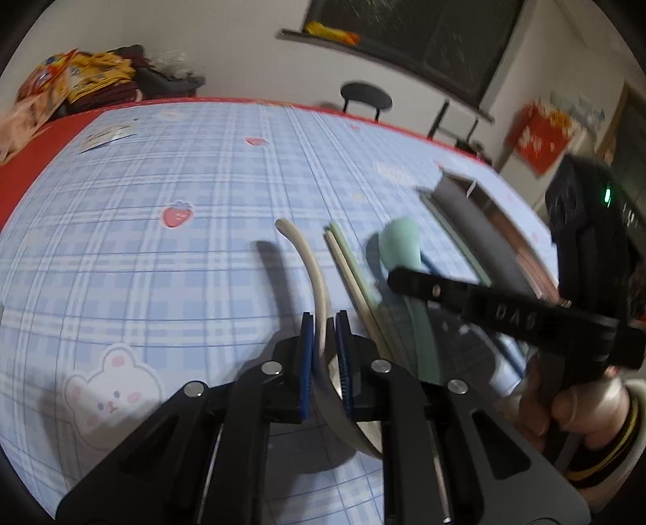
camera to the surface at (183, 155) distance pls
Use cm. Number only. 22.2
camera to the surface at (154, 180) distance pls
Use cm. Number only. 18.5
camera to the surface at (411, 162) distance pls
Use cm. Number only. 38.9
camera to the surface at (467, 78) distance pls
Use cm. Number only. 118.4
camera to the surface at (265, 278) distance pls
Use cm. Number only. 15.5
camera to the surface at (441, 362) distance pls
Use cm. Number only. 14.8
